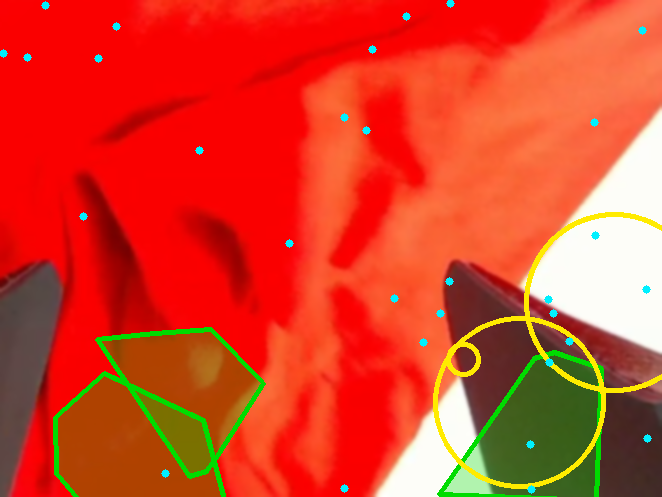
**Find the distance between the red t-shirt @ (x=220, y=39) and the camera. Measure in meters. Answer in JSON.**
{"answer_m": 0.182}

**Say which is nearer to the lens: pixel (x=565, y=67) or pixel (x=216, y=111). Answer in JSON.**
{"answer": "pixel (x=216, y=111)"}

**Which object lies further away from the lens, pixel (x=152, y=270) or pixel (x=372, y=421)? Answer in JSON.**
{"answer": "pixel (x=372, y=421)"}

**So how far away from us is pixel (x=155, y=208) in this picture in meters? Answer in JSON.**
{"answer_m": 0.189}

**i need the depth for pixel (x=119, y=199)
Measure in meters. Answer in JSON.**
{"answer_m": 0.184}

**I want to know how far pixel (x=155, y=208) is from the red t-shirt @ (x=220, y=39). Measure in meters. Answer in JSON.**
{"answer_m": 0.052}

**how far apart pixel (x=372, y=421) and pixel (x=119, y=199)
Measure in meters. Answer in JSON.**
{"answer_m": 0.127}

